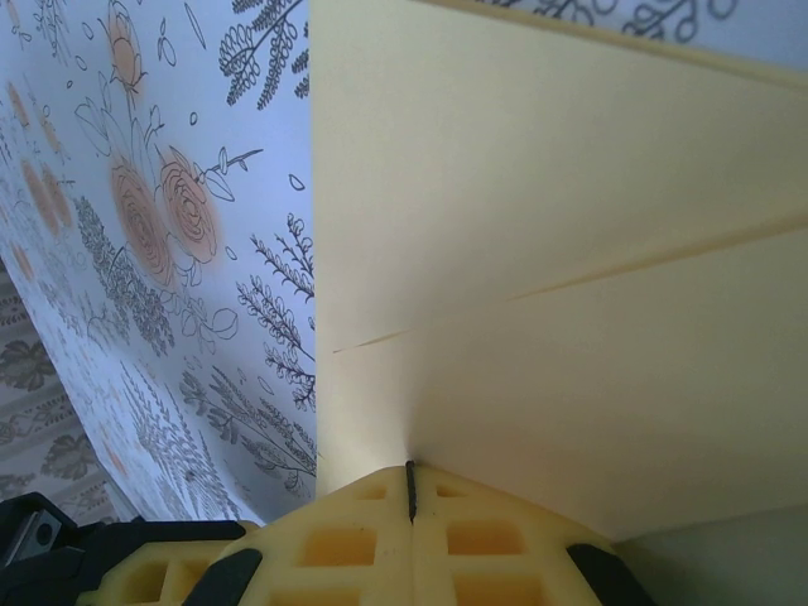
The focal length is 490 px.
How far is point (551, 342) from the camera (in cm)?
6.1
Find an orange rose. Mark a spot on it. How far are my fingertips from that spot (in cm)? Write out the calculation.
Where the fingertips would meet: at (413, 490), depth ≈ 9.3 cm
Orange rose: at (139, 217), depth ≈ 15.2 cm
Forward = object depth − fingertip depth = 15.2 − 9.3 = 5.9 cm
Right of the fingertips ≈ -8.4 cm
Down from the fingertips ≈ -6.2 cm
Distance = √(forward² + right² + down²) = √(5.9² + (-8.4)² + (-6.2)²) = 12.0 cm
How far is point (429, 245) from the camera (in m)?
0.069
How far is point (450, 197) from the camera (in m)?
0.063
